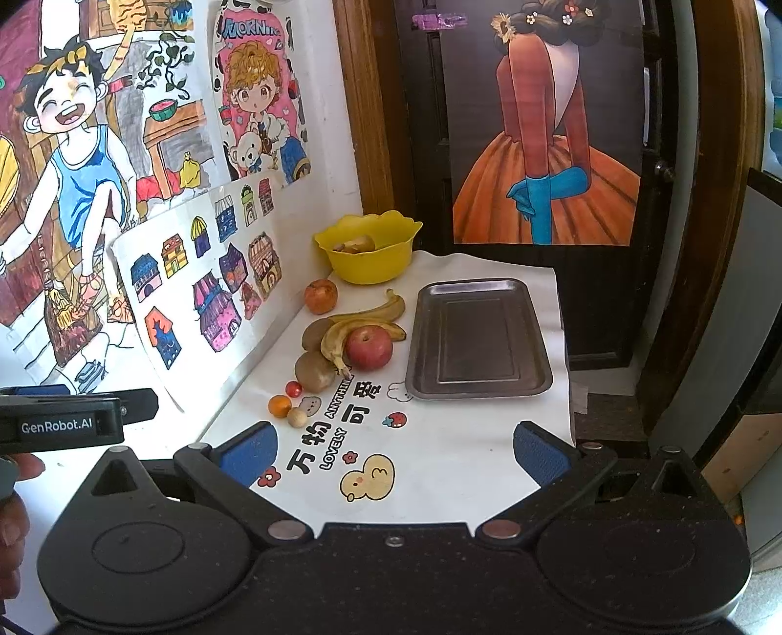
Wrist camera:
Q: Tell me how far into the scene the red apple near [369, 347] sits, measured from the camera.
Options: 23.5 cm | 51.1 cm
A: 51.1 cm
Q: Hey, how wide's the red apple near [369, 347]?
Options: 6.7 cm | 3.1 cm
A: 6.7 cm
